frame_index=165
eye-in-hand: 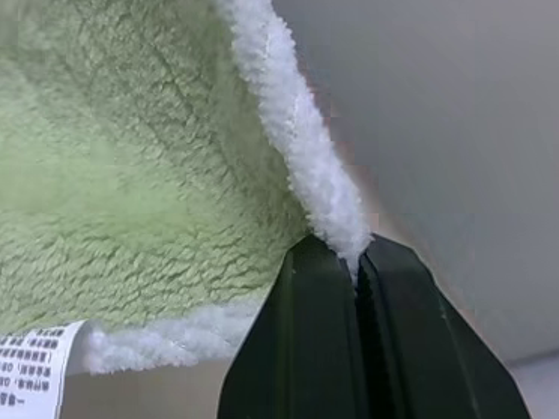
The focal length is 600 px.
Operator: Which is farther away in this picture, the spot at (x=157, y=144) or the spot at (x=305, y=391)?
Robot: spot at (x=157, y=144)
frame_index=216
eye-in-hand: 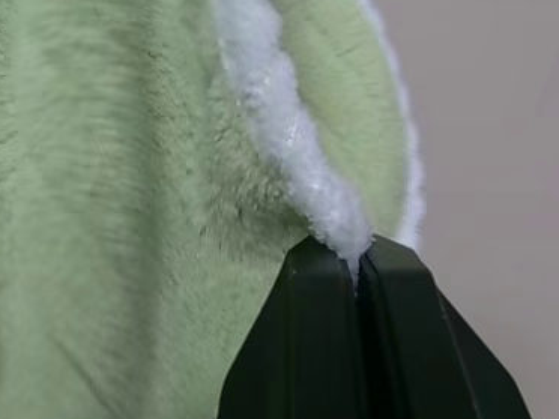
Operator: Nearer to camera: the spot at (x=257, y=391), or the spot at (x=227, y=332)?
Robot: spot at (x=257, y=391)
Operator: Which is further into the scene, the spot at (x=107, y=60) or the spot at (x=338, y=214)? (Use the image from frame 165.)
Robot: spot at (x=107, y=60)
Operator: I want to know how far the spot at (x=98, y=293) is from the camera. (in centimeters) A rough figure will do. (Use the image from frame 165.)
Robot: 11
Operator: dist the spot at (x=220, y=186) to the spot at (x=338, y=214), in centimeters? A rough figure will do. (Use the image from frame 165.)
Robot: 3
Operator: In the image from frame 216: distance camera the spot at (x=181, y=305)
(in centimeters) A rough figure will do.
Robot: 10
